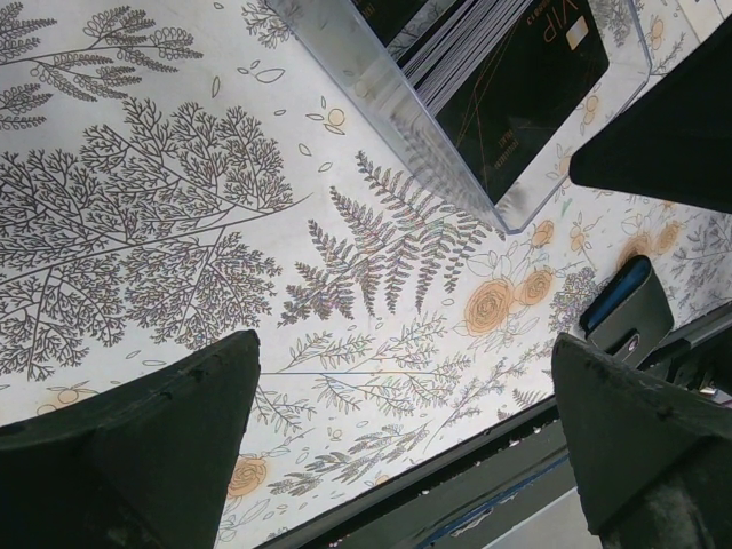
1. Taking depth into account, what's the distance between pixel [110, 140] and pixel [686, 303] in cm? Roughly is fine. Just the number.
49
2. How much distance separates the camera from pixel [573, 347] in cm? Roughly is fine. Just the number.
12
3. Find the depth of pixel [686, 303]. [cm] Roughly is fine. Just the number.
45
